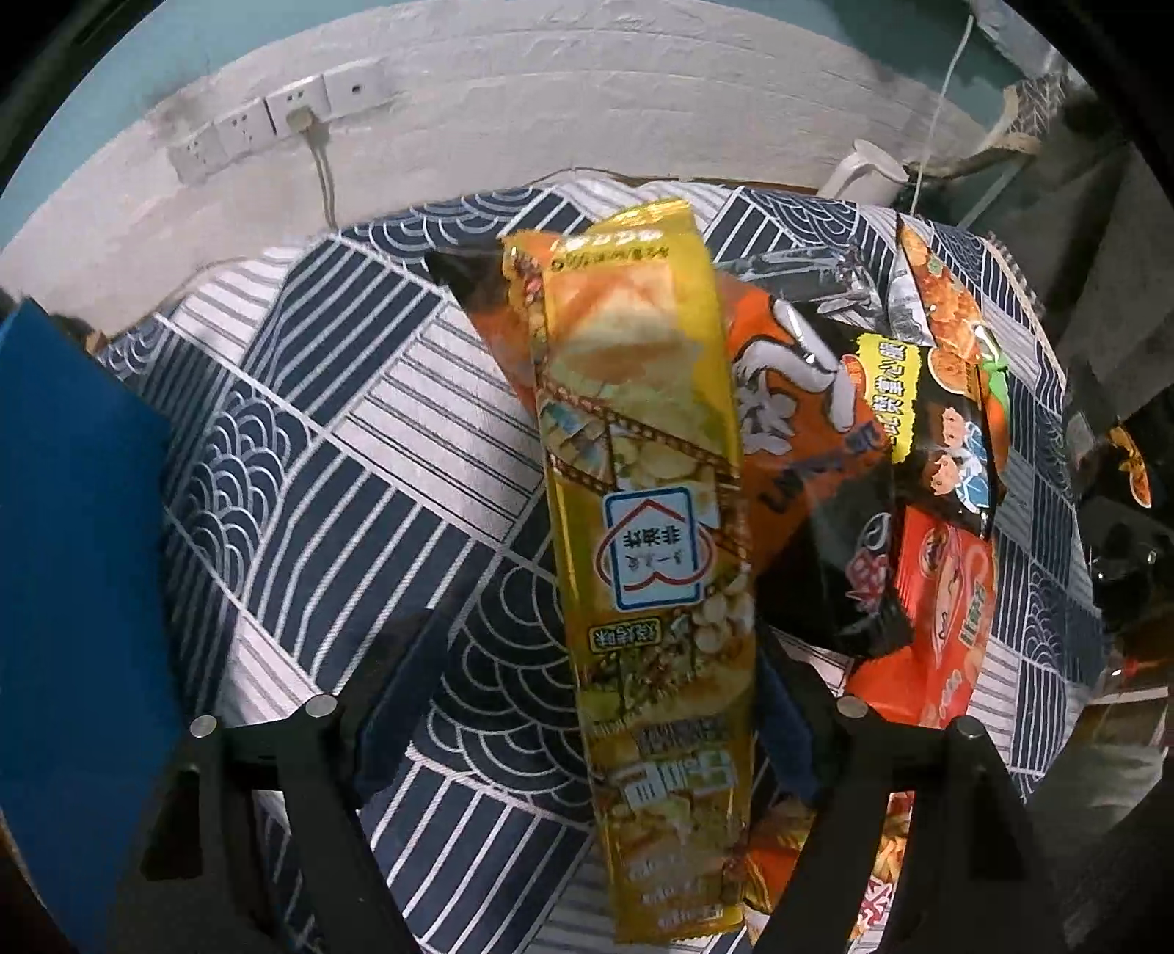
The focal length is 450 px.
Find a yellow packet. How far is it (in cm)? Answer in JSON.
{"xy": [637, 422], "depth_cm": 8.5}
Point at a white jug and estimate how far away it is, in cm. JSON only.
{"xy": [870, 177], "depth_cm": 51.5}
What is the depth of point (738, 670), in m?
0.085
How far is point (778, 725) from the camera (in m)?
0.077
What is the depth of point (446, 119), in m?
0.460
